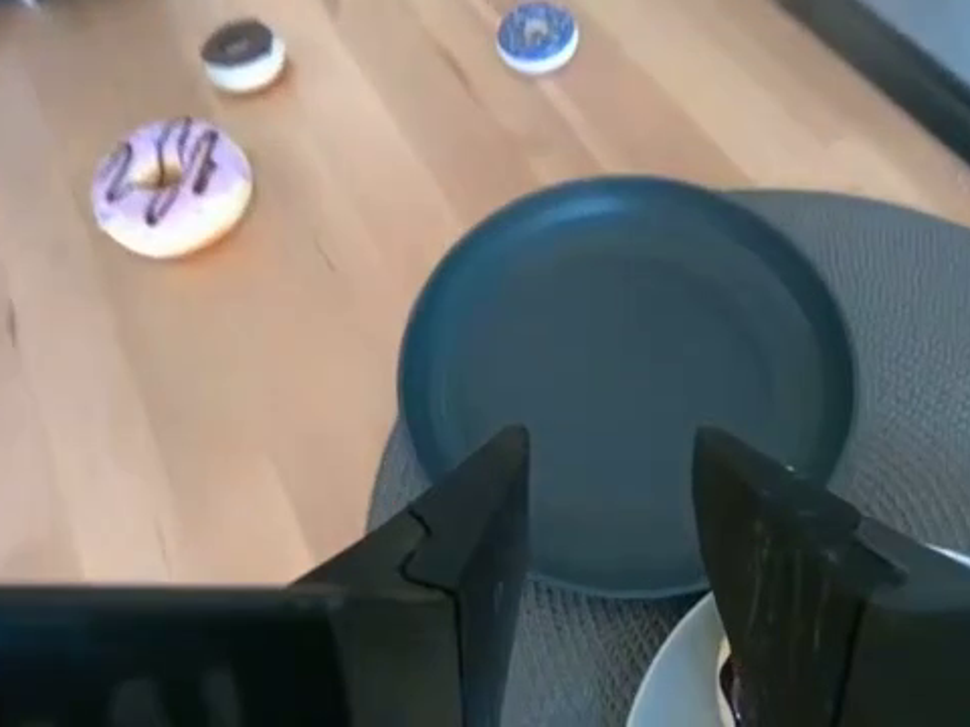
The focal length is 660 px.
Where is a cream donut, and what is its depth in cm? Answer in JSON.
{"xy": [174, 178], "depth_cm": 35.0}
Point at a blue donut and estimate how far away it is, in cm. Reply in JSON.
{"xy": [524, 41], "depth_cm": 39.7}
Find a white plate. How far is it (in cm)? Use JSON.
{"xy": [677, 697], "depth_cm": 23.9}
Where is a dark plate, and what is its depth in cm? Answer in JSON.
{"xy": [627, 320], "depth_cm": 31.6}
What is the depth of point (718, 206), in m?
0.316
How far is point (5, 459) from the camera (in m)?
0.319
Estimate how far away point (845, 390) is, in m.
0.272
